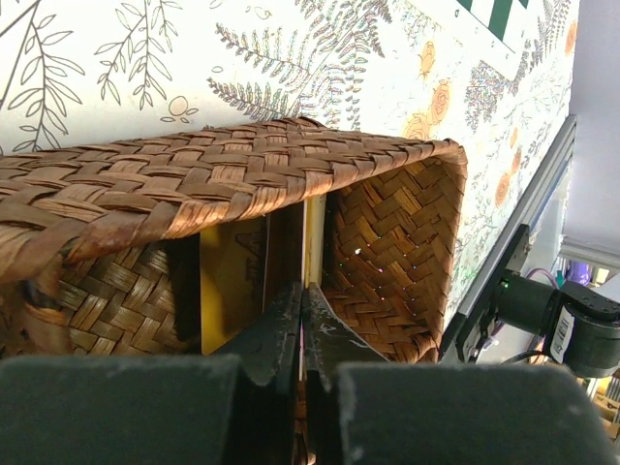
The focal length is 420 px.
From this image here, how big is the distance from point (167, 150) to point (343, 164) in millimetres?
54

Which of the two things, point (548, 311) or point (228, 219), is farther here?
point (548, 311)

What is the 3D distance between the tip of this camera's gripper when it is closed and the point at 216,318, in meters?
0.041

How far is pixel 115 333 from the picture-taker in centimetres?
15.5

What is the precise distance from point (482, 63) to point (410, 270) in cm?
22.7

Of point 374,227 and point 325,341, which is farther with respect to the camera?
point 374,227

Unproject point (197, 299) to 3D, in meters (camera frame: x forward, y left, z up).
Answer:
(0.179, 0.049, -0.029)

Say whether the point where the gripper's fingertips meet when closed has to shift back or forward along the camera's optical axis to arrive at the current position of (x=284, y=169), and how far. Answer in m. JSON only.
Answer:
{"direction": "back", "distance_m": 0.040}

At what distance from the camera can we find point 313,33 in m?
0.192

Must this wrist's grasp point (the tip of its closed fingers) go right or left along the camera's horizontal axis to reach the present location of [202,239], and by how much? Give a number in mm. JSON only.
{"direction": "left", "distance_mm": 36}

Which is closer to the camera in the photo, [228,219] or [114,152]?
[228,219]

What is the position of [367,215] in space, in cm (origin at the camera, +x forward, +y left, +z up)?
(20.1, -2.8, 0.8)

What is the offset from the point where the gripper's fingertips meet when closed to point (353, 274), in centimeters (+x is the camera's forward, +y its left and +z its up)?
(7.2, -2.6, -0.2)

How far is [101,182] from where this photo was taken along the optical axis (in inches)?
3.54

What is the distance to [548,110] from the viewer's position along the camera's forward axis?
20.24 inches

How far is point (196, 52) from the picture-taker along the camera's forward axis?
0.152 m

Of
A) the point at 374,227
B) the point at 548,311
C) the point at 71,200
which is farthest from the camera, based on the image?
the point at 548,311

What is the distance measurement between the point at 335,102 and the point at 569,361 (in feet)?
1.342

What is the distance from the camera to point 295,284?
0.451ft

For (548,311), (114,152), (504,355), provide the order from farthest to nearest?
(504,355) > (548,311) > (114,152)

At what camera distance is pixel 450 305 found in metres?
0.434

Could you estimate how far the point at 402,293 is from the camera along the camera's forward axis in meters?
0.205

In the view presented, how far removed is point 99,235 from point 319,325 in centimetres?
5.3

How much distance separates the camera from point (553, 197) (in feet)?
2.110

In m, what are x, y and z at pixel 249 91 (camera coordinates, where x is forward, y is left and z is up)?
(0.174, 0.025, 0.059)

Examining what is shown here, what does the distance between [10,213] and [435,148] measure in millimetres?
119

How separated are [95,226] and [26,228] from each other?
0.034 ft
